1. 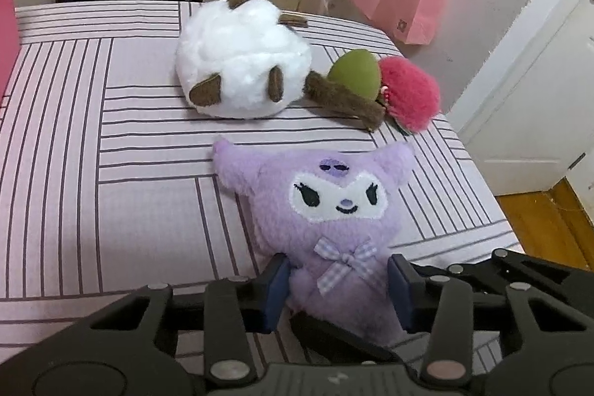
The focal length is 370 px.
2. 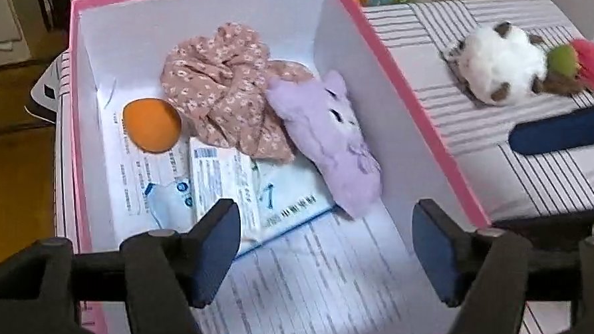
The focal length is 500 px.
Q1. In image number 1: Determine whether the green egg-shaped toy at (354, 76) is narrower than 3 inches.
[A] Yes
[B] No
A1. A

